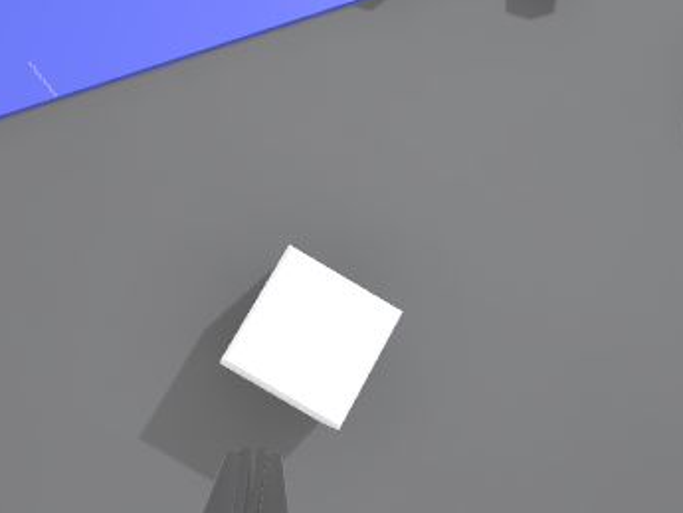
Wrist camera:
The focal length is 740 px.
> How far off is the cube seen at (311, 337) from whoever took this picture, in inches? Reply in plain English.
In camera coordinates, the cube seen at (311, 337) has a depth of 7.6 in.
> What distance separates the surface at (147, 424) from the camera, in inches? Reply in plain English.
The distance between the lens and the surface at (147, 424) is 8.5 in.
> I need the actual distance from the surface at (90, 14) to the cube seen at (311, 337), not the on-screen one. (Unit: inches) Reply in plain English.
The straight-line distance between the surface at (90, 14) and the cube seen at (311, 337) is 4.9 in.
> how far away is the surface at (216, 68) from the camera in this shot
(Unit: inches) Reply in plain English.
Measured from the camera, the surface at (216, 68) is 9.3 in away.
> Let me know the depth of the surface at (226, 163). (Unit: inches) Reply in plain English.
Looking through the camera, the surface at (226, 163) is about 9.2 in away.
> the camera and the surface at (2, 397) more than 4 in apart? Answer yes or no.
Yes.
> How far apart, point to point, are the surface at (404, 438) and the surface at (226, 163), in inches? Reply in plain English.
A string stretched from the surface at (404, 438) to the surface at (226, 163) would measure 4.0 in.
